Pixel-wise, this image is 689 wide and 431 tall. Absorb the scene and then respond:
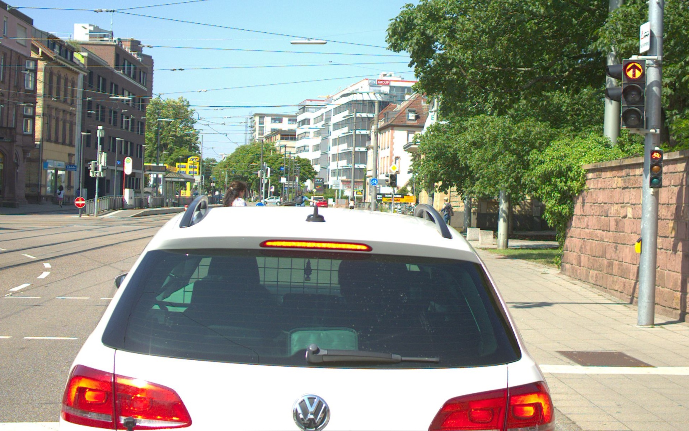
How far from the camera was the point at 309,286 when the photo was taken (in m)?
3.92

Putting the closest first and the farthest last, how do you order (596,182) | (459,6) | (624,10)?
(596,182)
(624,10)
(459,6)

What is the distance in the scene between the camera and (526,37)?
26757 millimetres

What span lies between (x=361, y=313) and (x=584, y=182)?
18.0 m

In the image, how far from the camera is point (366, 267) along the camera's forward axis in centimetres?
394

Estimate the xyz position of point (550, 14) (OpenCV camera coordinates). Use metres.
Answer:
(3.92, -3.66, 23.12)

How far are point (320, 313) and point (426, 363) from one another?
0.36 metres

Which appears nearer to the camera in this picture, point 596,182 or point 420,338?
point 420,338

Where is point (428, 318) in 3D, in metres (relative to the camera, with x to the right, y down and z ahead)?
(0.26, 0.32, 3.70)

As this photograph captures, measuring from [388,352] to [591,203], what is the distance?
60.1ft

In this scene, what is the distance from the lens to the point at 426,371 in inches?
147

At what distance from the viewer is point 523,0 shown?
2515 centimetres

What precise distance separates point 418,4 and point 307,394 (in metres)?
25.1

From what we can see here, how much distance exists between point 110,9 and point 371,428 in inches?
978

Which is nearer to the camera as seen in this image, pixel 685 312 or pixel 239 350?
pixel 239 350

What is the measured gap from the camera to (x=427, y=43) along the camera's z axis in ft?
90.0

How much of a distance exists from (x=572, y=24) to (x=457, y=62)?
3254mm

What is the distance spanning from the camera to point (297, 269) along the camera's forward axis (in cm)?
388

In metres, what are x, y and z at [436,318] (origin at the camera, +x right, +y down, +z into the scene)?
(0.29, 0.33, 3.77)

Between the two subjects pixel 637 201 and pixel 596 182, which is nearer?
pixel 637 201

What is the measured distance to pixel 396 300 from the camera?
3.85 m

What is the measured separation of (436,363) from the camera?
3686 mm

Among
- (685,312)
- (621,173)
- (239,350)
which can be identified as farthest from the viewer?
(621,173)
